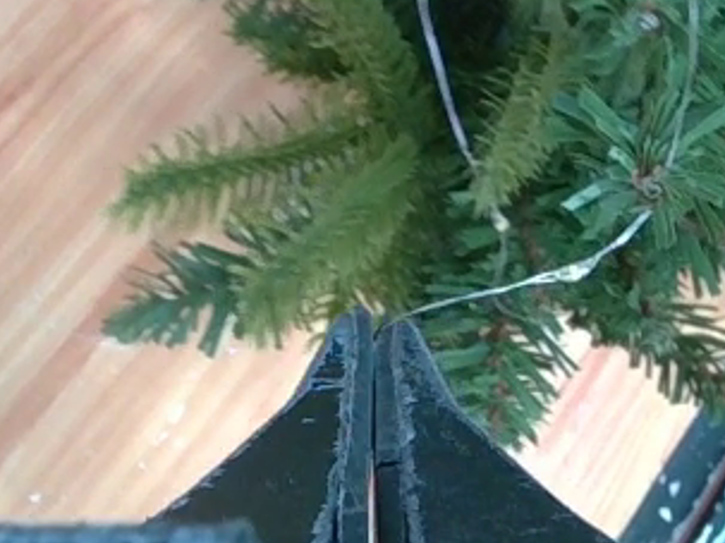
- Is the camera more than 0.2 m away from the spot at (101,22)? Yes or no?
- yes
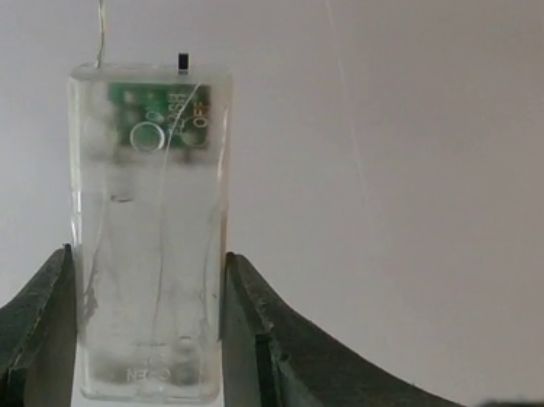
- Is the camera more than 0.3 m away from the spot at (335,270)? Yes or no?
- yes
